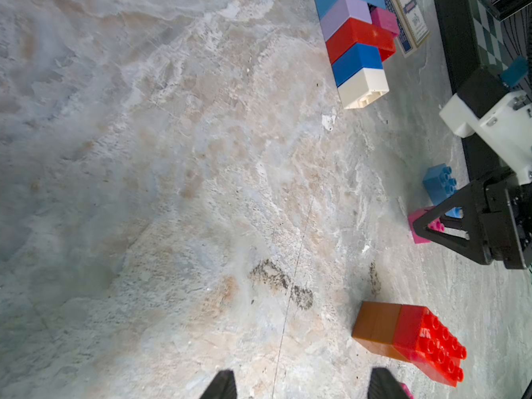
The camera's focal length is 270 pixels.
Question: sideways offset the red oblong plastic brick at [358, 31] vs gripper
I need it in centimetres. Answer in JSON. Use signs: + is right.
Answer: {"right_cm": 4.9}

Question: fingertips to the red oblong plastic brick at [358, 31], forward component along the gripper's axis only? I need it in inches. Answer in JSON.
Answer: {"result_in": 8.5}

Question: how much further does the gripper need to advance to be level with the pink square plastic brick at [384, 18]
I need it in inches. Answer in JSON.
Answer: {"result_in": 10.1}

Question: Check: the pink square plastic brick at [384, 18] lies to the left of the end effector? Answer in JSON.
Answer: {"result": false}

